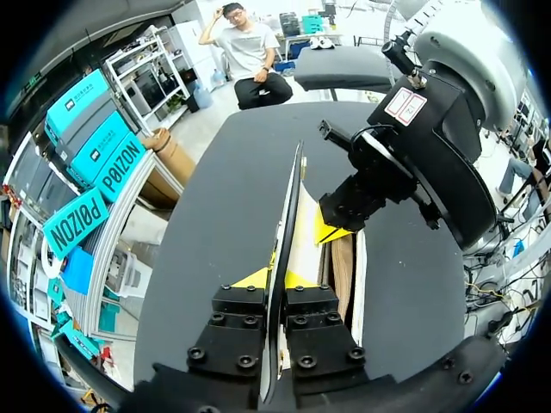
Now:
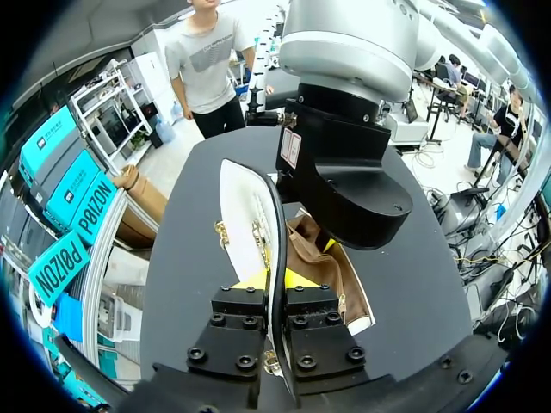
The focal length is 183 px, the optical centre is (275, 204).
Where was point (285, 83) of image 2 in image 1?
[330, 65]
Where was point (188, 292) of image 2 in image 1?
[199, 262]
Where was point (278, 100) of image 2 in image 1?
[321, 81]
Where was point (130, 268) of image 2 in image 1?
[149, 226]
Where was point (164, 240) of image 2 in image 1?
[184, 207]
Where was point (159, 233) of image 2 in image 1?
[181, 199]
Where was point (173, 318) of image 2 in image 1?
[179, 286]
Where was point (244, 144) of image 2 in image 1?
[280, 121]
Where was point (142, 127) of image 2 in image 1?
[179, 91]
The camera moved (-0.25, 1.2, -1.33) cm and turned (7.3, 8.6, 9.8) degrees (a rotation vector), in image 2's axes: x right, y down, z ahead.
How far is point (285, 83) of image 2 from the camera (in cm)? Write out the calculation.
Same point in image 1: (330, 65)
Lens distortion: too large to triangulate
Estimated depth ≈ 103.1 cm
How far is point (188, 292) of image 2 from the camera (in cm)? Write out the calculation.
Same point in image 1: (199, 262)
Lens distortion: too large to triangulate
Estimated depth ≈ 31.1 cm
